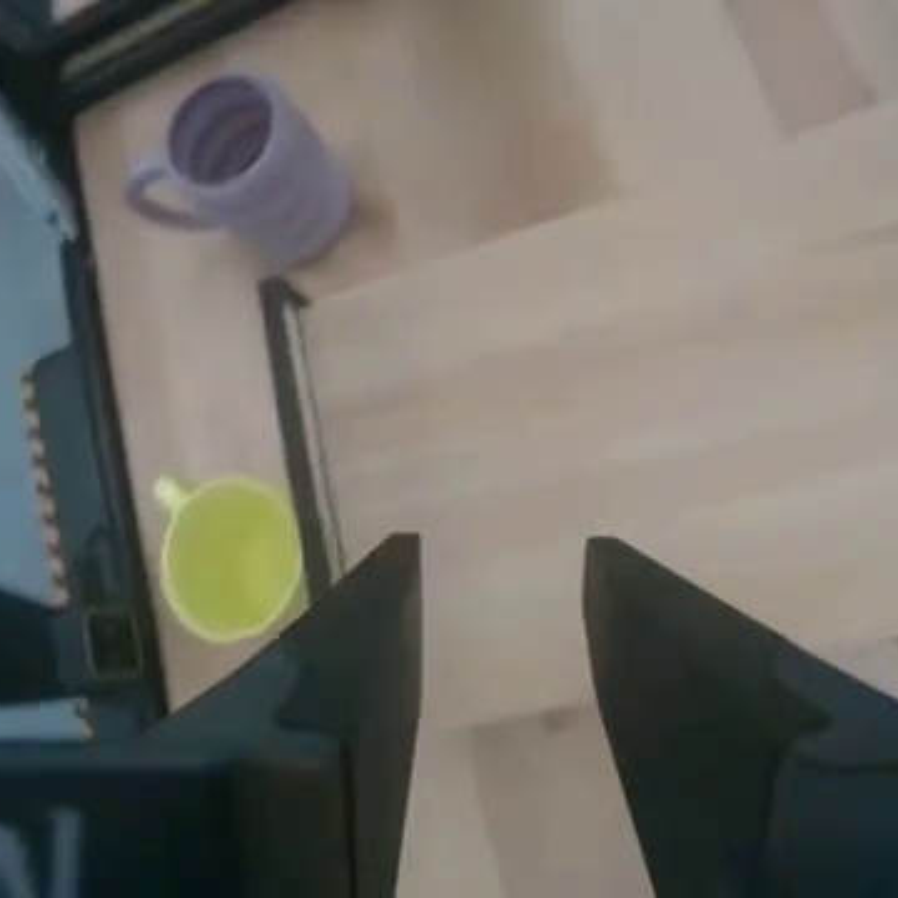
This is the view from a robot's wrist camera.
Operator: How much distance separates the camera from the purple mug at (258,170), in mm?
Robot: 462 millimeters
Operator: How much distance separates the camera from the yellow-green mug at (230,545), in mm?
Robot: 467 millimeters
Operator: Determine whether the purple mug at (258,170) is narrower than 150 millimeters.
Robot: Yes
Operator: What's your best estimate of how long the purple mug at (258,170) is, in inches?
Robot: 4.8 inches
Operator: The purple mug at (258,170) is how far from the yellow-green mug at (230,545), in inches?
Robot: 8.4 inches
